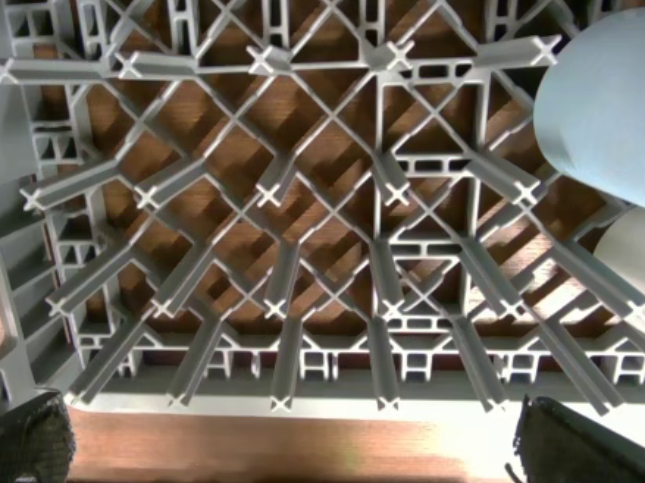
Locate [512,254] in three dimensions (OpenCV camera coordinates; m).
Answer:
(0.117, 0.008, 0.302)

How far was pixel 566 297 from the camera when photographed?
311 mm

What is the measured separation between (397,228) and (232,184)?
0.103 m

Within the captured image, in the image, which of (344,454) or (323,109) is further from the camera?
(344,454)

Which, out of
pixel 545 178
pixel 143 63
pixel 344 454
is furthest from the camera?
pixel 344 454

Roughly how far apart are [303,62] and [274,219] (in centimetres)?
9.5

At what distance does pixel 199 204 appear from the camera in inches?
11.71

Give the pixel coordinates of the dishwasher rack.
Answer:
(269, 203)

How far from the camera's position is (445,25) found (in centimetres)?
25.0

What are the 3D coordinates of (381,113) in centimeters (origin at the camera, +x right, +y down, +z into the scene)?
(3.1, -6.9, 26.0)

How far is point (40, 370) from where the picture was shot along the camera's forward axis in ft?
0.942

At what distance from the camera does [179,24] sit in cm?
24.9

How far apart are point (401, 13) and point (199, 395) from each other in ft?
0.849

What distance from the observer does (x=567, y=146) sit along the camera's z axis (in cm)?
20.6

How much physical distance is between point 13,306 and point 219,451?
191 mm

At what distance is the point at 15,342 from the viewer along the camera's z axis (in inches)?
10.26

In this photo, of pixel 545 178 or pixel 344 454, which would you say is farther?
pixel 344 454

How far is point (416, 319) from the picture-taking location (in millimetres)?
303
